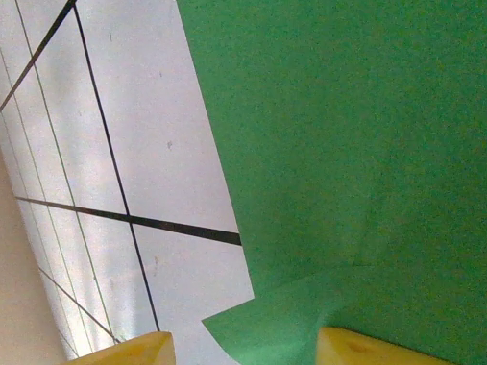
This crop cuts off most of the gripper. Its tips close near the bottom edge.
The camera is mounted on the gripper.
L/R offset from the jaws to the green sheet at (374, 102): right by 0.9 inches
